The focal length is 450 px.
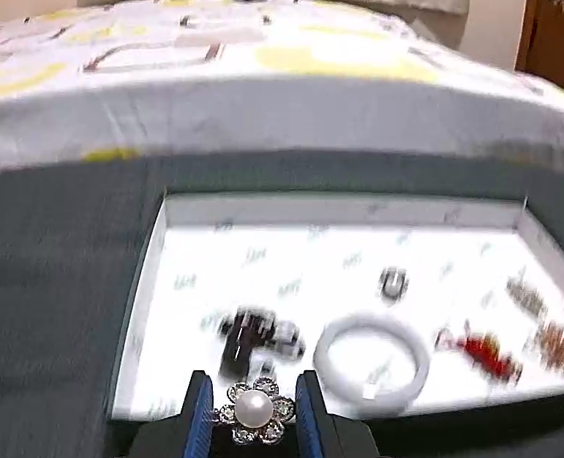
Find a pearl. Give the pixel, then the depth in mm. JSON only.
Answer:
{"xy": [254, 410], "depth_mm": 115}

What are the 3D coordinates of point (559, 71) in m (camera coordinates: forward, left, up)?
(2.008, -1.507, 0.888)

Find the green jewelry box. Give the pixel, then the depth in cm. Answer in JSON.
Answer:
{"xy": [401, 423], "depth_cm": 19.4}

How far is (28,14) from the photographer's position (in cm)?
162.3

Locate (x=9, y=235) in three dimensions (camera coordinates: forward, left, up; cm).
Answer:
(36.1, 24.8, -0.1)

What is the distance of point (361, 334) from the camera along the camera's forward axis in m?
0.276

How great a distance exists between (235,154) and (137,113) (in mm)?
138

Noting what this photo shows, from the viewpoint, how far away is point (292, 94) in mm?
550

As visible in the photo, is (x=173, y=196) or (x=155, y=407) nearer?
(x=155, y=407)

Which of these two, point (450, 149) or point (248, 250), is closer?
point (248, 250)

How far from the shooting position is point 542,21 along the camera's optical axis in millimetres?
1846

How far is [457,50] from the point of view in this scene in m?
1.951

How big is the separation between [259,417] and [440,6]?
2092 mm

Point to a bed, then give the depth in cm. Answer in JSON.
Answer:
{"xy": [145, 94], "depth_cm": 53.5}

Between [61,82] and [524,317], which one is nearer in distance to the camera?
[524,317]

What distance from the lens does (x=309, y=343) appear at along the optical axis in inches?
10.57

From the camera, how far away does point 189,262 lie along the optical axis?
1.079ft

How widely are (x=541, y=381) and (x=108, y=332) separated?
0.282 m

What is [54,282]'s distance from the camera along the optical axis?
11.79 inches

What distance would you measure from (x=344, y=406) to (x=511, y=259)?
0.220 m
